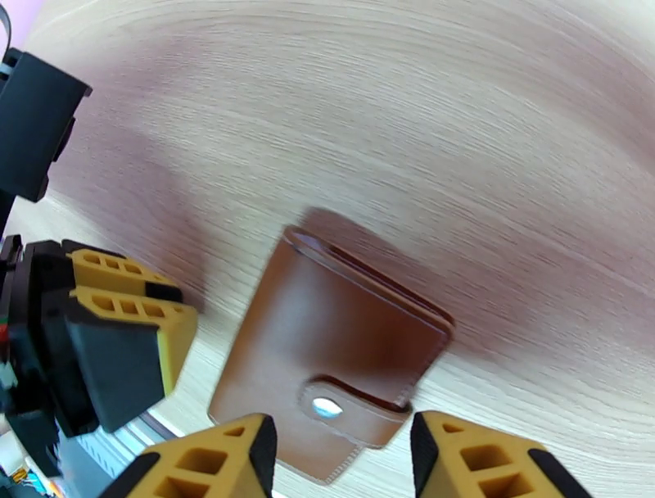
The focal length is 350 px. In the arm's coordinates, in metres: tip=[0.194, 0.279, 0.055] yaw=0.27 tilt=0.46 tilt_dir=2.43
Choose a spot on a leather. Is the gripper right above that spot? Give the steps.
Leather: pixel (331, 329)
Going straight down, the gripper lands at: (372, 379)
Offset right in the picture: about -0.015 m
Offset up in the picture: about 0.020 m
Picture right, in the arm's axes = (cos(yaw), sin(yaw)) = (cos(0.27), sin(0.27)) = (0.964, 0.267)
Picture up, in the arm's axes = (-sin(yaw), cos(yaw)) = (-0.267, 0.964)
Move = offset right * picture right + offset up * picture up = -0.015 * (0.964, 0.267) + 0.020 * (-0.267, 0.964) = (-0.020, 0.015) m
Target = tip + move = (0.194, 0.279) + (-0.020, 0.015) = (0.174, 0.294) m
Length of the move = sqrt((-0.020)^2 + 0.015^2) = 0.025 m
Lined up (within 0.02 m)? 0.025 >= 0.02, so no
